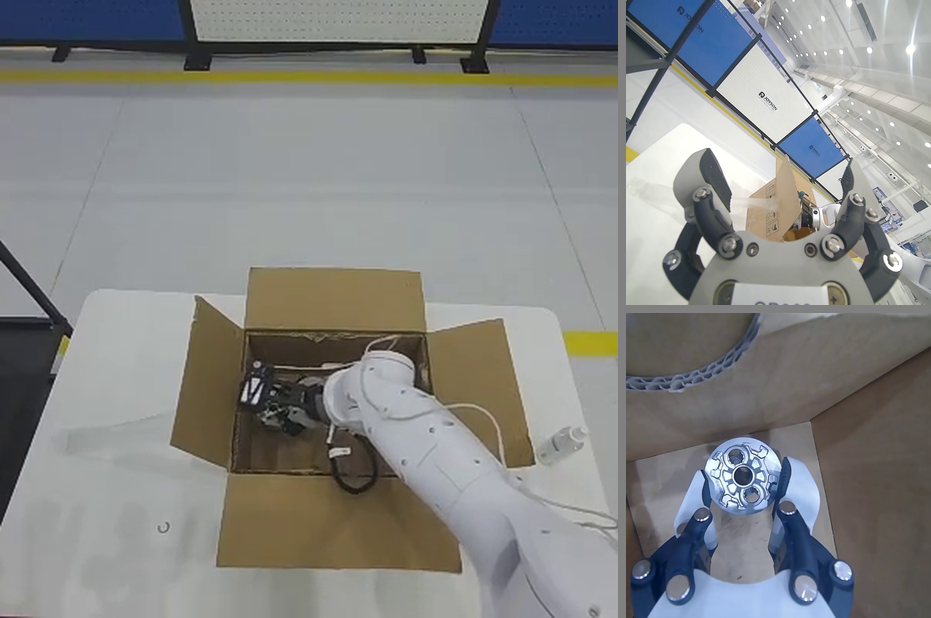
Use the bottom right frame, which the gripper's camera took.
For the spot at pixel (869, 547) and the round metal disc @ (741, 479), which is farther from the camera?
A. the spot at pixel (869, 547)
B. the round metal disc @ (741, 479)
A
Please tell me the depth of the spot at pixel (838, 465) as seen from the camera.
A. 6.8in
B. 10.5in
A
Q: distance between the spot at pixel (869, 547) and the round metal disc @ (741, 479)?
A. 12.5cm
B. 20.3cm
A
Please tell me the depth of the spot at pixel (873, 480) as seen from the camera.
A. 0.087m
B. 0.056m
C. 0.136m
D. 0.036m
C
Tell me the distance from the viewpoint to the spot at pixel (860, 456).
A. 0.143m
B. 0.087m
A
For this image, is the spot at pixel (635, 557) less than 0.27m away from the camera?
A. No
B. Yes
B
